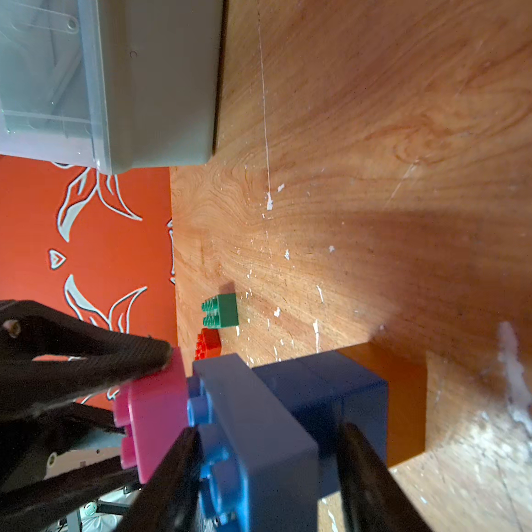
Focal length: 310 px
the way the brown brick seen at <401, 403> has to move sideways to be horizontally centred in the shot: left.
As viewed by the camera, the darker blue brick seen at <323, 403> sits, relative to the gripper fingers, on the right.
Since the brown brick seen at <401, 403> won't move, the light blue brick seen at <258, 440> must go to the right in the image to meet it.
